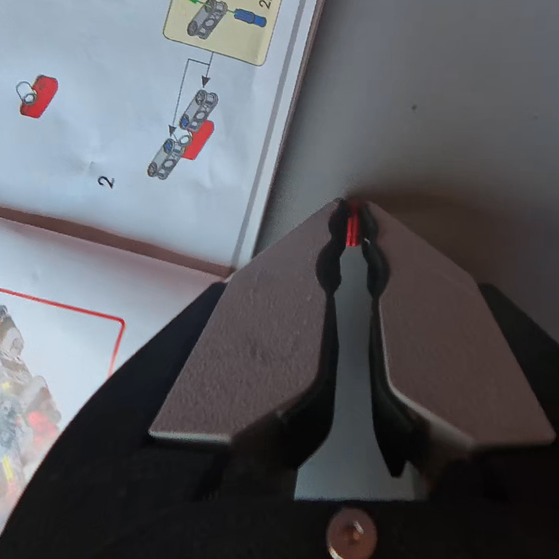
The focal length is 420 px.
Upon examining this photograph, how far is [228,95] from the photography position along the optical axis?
0.492 feet

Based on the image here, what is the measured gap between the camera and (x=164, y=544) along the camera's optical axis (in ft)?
0.18

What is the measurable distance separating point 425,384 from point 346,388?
3.29 inches

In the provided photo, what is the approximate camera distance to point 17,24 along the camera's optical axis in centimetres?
16.1

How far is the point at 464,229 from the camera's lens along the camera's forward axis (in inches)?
5.64

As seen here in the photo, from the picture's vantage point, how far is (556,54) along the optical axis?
13.5 centimetres

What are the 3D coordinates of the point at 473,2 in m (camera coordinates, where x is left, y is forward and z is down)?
(-0.074, 0.140, -0.106)

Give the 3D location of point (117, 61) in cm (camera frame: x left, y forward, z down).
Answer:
(5.5, 15.6, -7.9)

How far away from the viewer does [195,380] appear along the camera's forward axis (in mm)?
79

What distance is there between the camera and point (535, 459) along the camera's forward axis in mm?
58

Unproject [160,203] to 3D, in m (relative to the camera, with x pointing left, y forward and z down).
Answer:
(0.040, 0.158, -0.028)

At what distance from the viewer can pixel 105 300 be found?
0.14m

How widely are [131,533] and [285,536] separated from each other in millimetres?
18

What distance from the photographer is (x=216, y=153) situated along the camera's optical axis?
15.3 centimetres

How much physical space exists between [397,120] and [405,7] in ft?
0.14
